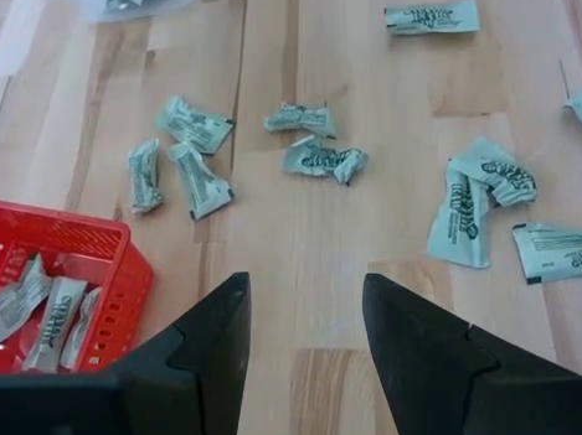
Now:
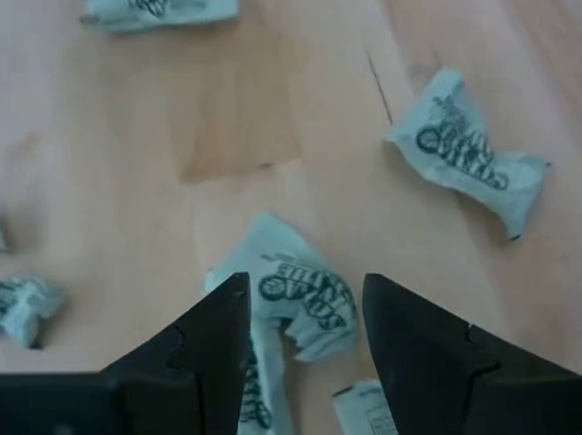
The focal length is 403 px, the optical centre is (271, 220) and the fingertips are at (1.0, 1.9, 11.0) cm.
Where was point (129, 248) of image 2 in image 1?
[401, 145]
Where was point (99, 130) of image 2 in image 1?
[386, 86]
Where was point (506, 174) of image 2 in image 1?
out of view
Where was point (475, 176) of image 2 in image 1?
out of view
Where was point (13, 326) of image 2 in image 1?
[341, 170]
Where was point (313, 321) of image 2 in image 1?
[510, 185]
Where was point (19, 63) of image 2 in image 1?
[340, 47]
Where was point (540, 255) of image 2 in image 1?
out of view
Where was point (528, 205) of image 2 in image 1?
out of view
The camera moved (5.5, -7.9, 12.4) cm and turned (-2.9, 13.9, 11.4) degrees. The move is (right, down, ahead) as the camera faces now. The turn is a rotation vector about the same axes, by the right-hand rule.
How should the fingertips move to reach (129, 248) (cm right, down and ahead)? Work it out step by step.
Match in image 1: (401, 145)
Lens distortion: small
Without the rotation = (401, 145) rotated by (2.9, -13.9, -11.4) degrees = (282, 113)
Parallax in x = 282 - 129 = 153 px
Pixels from centre = 282 - 271 = 11 px
Depth = (focal length * move right - pixels from centre * move ahead) / parallax = (403 * 5.5 - 11 * 12.4) / 153 = (2216.5 - 136.4) / 153 = 2080.1 / 153 = 13.6 cm
Right of the camera = (x - centre x) * depth / focal length = (129 - 271) * 13.6 / 403 = -4.8 cm
Down from the camera = (y - centre y) * depth / focal length = (248 - 220) * 13.6 / 403 = 0.9 cm
Offset = (right, down, depth) - fingertips = (-4.8, 0.9, 13.6) - (1.0, 1.9, 11.0) = (-5.8, -1.0, 2.6) cm
Between the fingers? no
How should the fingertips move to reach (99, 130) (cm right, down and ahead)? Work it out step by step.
Match in image 1: (386, 86)
Lens distortion: small
Without the rotation = (386, 86) rotated by (2.9, -13.9, -11.4) degrees = (257, 57)
Parallax in x = 257 - 99 = 158 px
Pixels from centre = 257 - 271 = -14 px
Depth = (focal length * move right - pixels from centre * move ahead) / parallax = (403 * 5.5 - (-14) * 12.4) / 158 = (2216.5 - (-173.6)) / 158 = 2390.1 / 158 = 15.1 cm
Right of the camera = (x - centre x) * depth / focal length = (99 - 271) * 15.1 / 403 = -6.4 cm
Down from the camera = (y - centre y) * depth / focal length = (130 - 220) * 15.1 / 403 = -3.4 cm
Offset = (right, down, depth) - fingertips = (-6.4, -3.4, 15.1) - (1.0, 1.9, 11.0) = (-7.4, -5.3, 4.1) cm
Between the fingers? no
